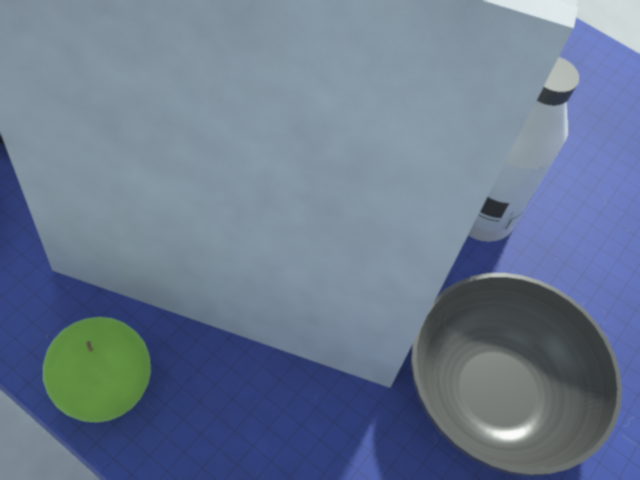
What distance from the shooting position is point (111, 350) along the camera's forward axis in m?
0.462

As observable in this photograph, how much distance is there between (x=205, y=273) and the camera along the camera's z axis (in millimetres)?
479

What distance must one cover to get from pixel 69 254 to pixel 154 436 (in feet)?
0.435

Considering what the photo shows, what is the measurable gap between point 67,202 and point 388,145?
222 mm

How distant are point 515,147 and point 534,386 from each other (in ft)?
0.543

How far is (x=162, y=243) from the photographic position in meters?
0.465

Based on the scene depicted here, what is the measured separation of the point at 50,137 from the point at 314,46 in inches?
7.06

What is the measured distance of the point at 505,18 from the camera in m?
0.260

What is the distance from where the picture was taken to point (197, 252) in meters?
0.460

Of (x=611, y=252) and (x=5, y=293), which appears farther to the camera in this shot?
(x=611, y=252)

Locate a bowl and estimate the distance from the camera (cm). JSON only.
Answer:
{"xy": [516, 374], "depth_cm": 54.1}

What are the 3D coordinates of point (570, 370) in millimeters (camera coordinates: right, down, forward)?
(172, 90, 536)

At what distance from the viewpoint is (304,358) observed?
53.5 centimetres

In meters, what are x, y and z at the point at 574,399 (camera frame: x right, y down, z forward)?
(0.172, 0.108, 0.526)

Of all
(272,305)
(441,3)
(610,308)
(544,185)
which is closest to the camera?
(441,3)

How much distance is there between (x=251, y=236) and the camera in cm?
42.6

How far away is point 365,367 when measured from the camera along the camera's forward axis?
0.517 meters
